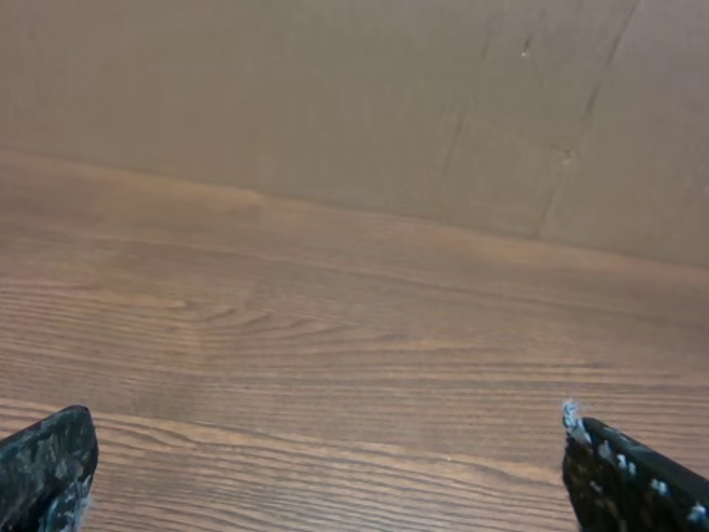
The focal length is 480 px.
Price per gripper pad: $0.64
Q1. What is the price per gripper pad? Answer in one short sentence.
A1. The price is $0.64 per gripper pad.

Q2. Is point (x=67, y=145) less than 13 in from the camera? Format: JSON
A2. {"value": false}

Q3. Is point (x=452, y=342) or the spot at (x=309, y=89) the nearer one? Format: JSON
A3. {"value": "point (x=452, y=342)"}

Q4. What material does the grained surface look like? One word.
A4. Wood

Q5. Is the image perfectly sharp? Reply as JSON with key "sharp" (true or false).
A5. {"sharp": false}

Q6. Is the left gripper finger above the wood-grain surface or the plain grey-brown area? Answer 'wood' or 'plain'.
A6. wood

